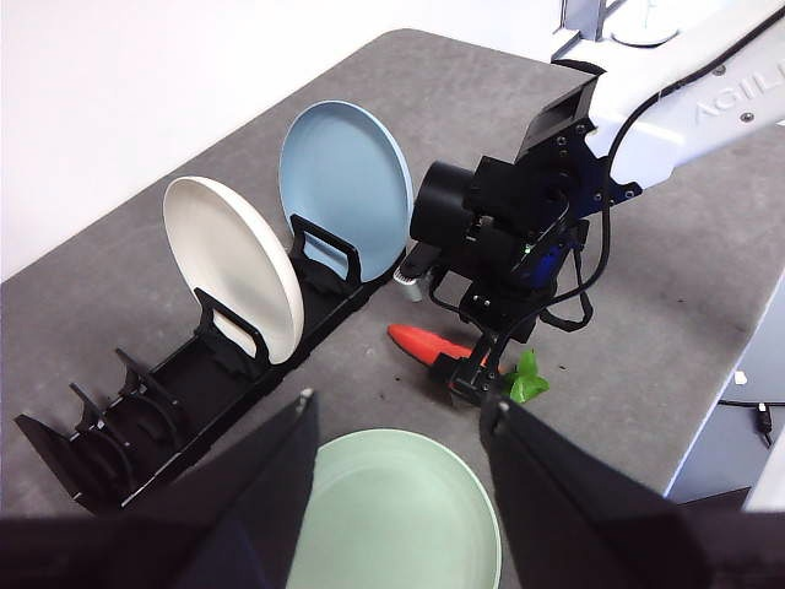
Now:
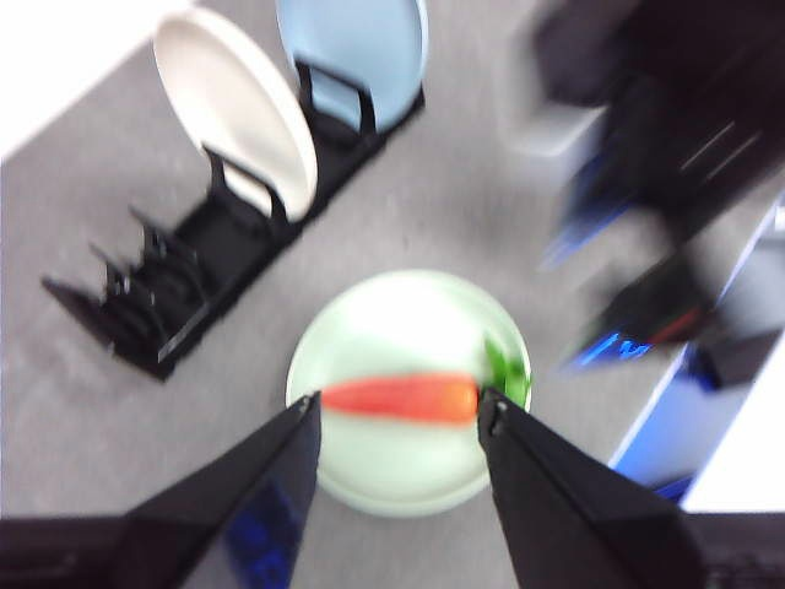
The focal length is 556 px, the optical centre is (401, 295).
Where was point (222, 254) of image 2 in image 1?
[201, 397]
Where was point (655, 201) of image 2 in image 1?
moved
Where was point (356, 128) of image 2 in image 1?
[343, 282]
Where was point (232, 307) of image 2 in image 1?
[204, 452]
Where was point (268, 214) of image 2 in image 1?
[251, 358]
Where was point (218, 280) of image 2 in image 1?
[194, 424]
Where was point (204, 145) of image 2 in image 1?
[197, 291]
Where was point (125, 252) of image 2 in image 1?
[104, 390]
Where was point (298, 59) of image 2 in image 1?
[294, 219]
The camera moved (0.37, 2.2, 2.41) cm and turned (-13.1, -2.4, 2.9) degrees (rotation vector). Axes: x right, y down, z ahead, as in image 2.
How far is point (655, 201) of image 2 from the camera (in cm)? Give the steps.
In image 1: it moved, so can't triangulate
Depth ~ 24.2 cm
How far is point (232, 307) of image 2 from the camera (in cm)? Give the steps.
In image 1: (204, 452)
Lens distortion: small
Corrected for the turn = (204, 452) rotated by (13.1, 2.4, -2.9) degrees = (241, 328)
Shift in y = 328 - 307 = 21 px
Pixels from centre = 328 - 295 = 33 px
Depth = (focal length * move down - pixels from centre * move ahead) / shift = (556 * 2.2 - 33 * 2.41) / 21 = (1223.2 - 79.53) / 21 = 1143.67 / 21 = 54.5 cm
